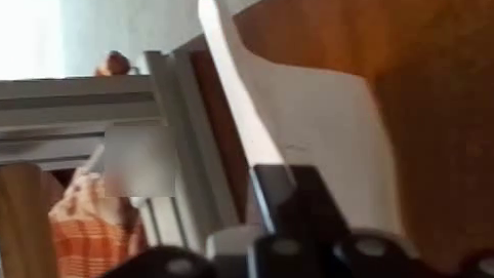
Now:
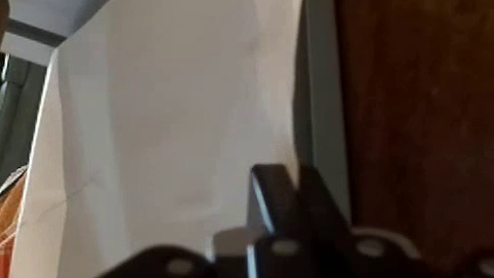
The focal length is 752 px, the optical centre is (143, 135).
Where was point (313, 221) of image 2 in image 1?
on the gripper
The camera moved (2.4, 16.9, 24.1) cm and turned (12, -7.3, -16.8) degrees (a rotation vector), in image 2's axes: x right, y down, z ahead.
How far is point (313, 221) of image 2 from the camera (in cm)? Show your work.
In image 1: it moves with the camera, so can't triangulate
Depth ≈ 14.0 cm
